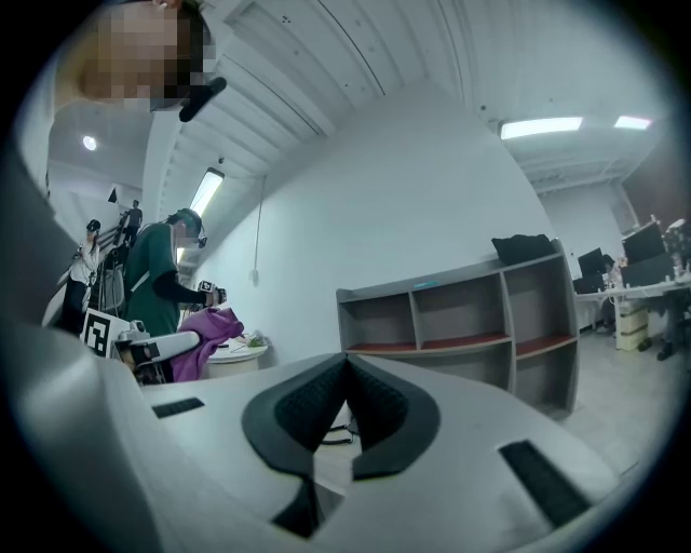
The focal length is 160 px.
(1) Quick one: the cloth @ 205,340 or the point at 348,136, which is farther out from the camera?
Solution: point at 348,136
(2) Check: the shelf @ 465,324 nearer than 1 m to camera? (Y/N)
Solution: Y
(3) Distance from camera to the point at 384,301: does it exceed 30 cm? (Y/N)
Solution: Y
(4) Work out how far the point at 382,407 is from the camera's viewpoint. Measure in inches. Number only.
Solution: 2.5
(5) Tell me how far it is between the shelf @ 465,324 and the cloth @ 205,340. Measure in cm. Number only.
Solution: 75.6
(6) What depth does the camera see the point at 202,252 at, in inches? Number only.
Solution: 122.1
